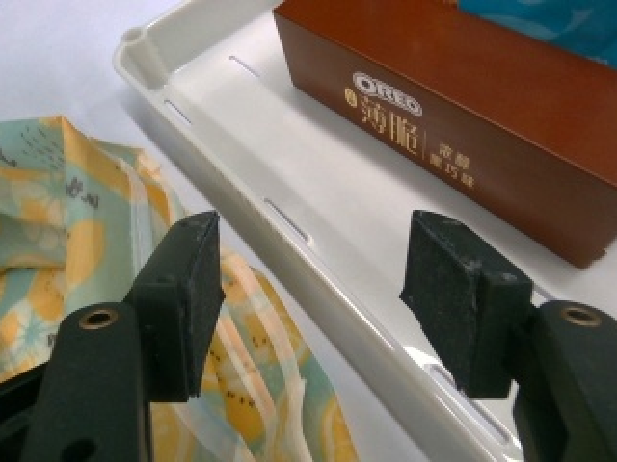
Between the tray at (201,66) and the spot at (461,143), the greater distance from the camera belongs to the tray at (201,66).
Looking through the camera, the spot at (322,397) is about 16.3 cm away.
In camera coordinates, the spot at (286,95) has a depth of 26.4 cm.
